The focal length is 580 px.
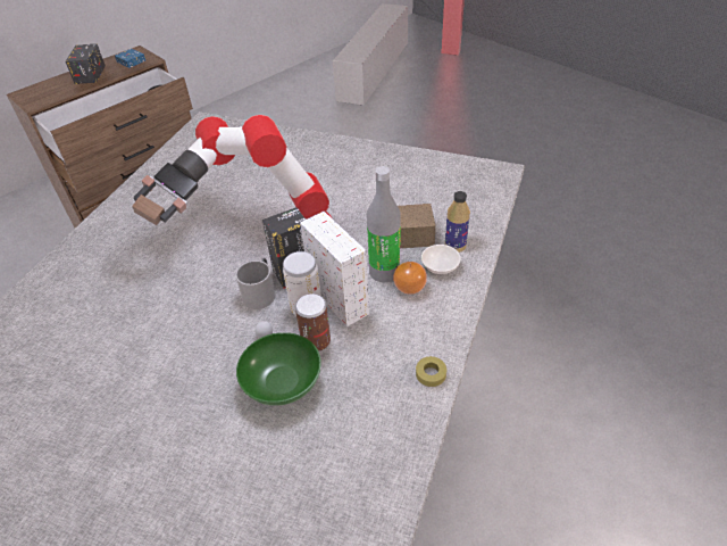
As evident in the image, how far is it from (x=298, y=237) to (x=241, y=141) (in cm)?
25.3

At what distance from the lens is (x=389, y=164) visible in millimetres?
1766

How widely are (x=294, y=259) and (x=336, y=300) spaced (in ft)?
0.431

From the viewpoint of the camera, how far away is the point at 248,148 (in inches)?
51.31

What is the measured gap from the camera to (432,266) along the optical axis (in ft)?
4.736

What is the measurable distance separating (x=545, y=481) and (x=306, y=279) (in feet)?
3.415

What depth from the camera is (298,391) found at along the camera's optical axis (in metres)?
1.199

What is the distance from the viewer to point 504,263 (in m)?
2.427

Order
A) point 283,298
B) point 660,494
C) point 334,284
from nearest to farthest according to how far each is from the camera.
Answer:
point 334,284, point 283,298, point 660,494

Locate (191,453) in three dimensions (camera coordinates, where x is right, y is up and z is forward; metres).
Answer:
(-0.331, -0.346, 1.117)

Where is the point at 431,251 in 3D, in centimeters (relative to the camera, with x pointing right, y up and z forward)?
(16.8, 5.2, 145.9)

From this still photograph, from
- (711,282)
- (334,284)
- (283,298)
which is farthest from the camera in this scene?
(711,282)

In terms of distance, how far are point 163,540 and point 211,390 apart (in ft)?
1.000

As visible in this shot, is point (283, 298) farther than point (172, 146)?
No

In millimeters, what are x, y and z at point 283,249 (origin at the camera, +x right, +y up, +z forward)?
(-184, 53, 1334)

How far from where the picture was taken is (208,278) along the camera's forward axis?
1.452 meters

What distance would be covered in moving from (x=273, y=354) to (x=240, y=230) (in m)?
0.454

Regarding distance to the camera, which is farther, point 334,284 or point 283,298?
point 283,298

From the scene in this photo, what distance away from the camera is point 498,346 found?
6.978ft

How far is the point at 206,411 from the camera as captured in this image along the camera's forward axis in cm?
118.1

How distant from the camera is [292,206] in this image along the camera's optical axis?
1.641m

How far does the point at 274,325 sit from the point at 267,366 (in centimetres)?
11.8
